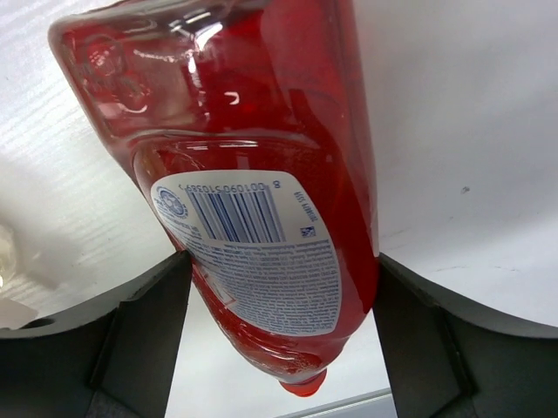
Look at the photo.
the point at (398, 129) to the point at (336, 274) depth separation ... 2.8cm
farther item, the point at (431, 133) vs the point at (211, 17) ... The point at (431, 133)
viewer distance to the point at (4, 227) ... 16.8cm
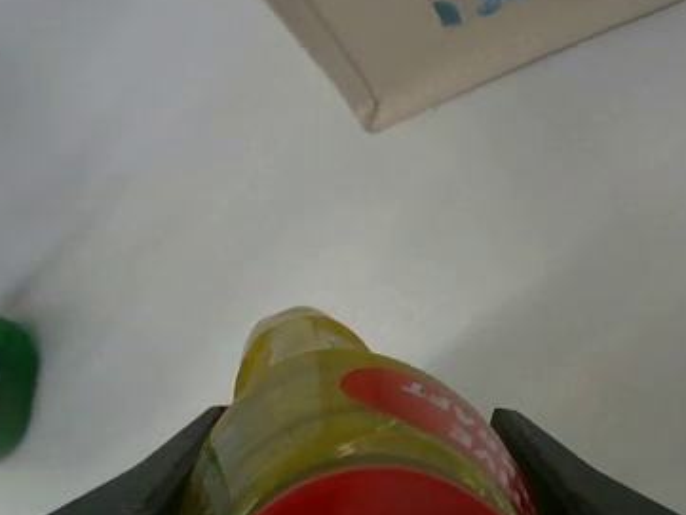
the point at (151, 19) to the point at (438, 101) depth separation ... 9.1cm
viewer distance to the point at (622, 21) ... 33.5cm
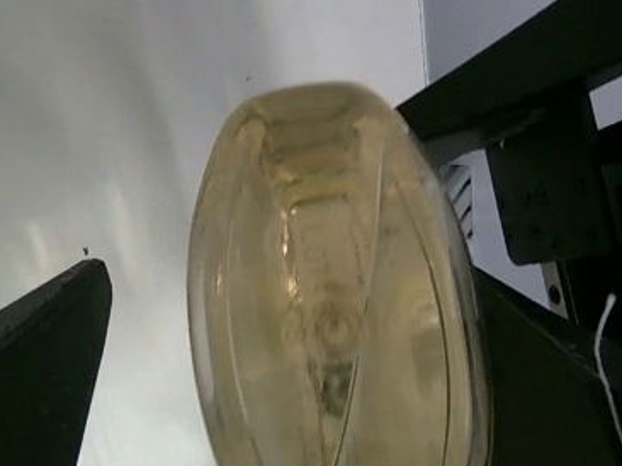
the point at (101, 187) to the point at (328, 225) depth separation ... 13.6cm
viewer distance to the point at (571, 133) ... 17.5cm
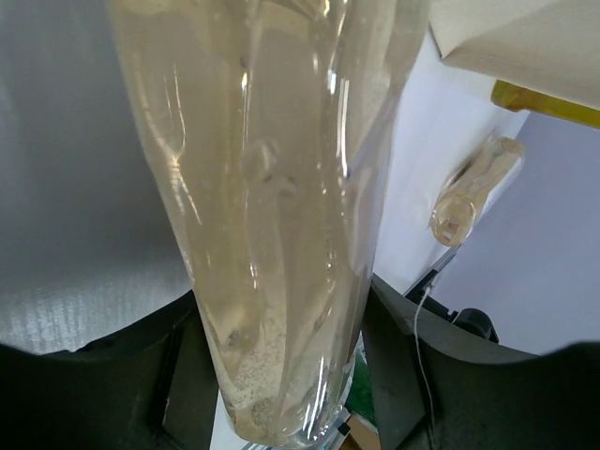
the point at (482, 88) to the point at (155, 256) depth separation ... 19.9cm
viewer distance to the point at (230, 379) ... 10.3cm
